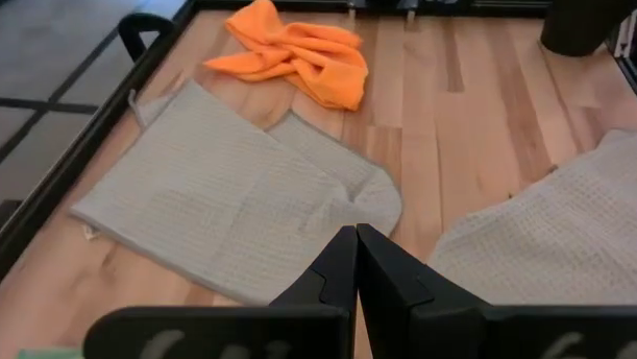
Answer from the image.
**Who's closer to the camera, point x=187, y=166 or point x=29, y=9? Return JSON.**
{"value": "point x=187, y=166"}

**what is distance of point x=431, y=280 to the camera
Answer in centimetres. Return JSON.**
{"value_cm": 6.7}

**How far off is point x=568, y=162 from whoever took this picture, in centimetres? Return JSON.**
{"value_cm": 38.5}

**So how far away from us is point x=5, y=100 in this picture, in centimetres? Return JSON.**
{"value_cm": 190.1}

